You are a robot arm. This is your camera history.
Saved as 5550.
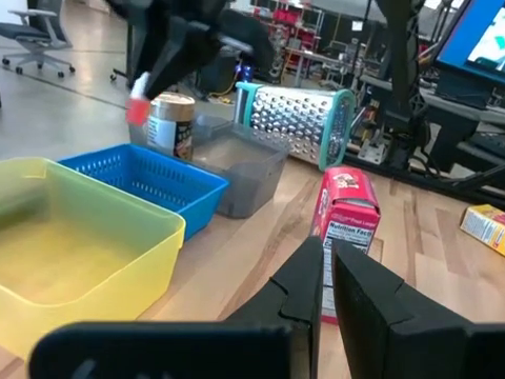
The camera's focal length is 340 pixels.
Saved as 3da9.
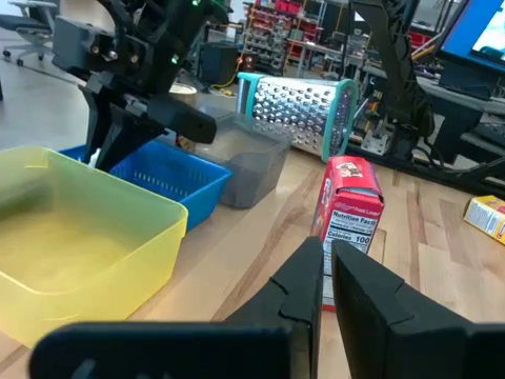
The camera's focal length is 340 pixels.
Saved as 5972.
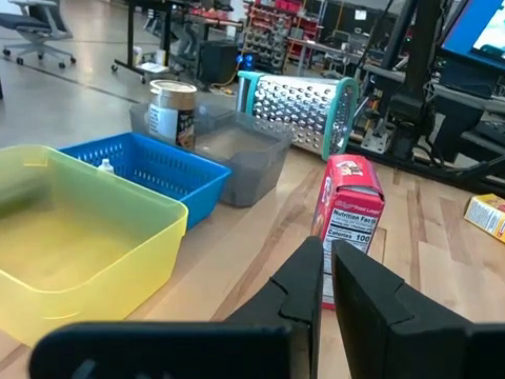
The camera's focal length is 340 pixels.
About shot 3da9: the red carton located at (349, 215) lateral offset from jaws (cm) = 3 right
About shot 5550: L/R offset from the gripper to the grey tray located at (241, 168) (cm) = 8 left
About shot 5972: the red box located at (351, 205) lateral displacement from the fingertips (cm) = 3 right
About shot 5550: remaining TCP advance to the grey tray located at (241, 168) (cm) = 31
